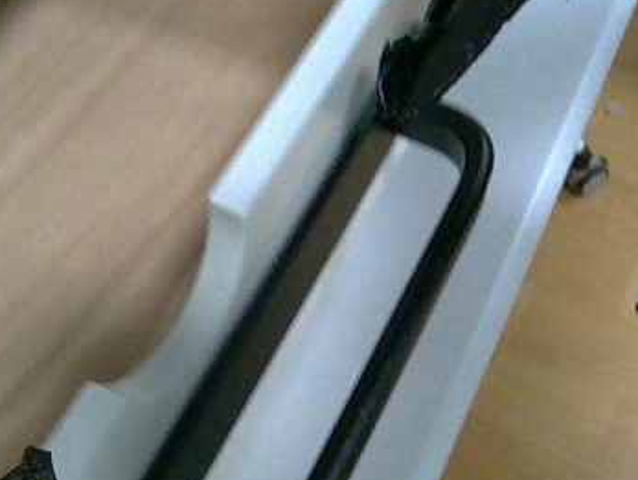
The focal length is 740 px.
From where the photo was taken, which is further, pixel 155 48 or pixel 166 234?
pixel 155 48

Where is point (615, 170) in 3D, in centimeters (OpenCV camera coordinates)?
(48.4, -11.2, 125.2)

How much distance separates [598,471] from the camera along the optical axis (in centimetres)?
97.5

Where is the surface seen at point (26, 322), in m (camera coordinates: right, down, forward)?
(-0.094, 0.026, 0.229)

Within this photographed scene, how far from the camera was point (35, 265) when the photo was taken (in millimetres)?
237

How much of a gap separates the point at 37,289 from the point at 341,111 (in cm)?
13.1

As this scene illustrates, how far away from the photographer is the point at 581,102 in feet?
1.321

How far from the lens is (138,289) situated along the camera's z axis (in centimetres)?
23.0

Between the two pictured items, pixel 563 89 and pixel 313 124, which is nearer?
pixel 313 124

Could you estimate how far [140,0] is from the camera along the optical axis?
0.283m

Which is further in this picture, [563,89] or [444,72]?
[563,89]

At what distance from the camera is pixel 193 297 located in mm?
142

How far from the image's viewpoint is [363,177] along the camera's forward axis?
169 mm

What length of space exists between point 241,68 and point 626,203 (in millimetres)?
1077

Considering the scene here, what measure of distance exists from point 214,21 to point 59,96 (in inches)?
2.48

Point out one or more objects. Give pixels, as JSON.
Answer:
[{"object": "bar handle", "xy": [420, 285]}]

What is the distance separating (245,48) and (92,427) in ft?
0.599

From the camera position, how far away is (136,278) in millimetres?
232
